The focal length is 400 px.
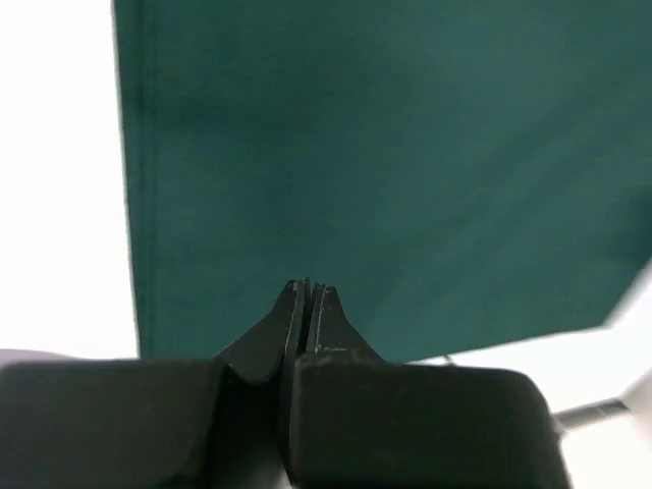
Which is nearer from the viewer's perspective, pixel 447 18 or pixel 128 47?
pixel 128 47

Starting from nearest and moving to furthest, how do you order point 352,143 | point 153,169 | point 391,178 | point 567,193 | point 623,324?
point 153,169, point 352,143, point 391,178, point 567,193, point 623,324

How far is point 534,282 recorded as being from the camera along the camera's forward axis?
0.329 meters

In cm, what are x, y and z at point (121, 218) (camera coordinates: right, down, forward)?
(-9.6, -1.4, 18.6)

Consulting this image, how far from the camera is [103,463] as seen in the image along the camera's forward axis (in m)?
0.029

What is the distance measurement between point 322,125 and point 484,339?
26.0 cm

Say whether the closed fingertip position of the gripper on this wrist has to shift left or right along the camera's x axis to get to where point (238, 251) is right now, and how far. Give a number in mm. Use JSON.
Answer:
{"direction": "left", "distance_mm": 39}

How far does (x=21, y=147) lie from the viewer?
6.13 inches

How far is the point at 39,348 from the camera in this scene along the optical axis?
0.690ft

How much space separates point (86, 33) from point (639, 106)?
1.006ft

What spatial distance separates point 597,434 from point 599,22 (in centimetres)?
73.1

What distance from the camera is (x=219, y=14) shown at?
0.146m

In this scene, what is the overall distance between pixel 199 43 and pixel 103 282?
12.6cm

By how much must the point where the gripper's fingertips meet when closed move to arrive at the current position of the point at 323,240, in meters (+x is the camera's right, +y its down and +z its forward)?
(0.005, -0.021, 0.074)

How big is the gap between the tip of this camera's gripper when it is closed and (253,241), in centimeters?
6.9

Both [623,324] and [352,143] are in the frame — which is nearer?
[352,143]

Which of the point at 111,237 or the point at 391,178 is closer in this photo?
the point at 111,237

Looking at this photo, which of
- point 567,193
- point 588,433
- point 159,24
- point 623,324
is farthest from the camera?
point 588,433

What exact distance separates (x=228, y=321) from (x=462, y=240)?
0.516 feet

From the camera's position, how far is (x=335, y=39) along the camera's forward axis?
0.542 ft

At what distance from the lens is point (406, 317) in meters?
0.292

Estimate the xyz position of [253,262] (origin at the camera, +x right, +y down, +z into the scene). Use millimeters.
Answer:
(-39, 8, 215)

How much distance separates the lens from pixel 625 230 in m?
0.334

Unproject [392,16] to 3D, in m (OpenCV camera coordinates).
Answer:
(0.028, -0.098, 0.168)

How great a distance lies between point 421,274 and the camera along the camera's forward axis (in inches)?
10.62

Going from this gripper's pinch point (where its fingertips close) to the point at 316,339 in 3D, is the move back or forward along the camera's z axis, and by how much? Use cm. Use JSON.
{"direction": "back", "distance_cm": 5.8}

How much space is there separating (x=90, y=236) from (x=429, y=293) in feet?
0.697
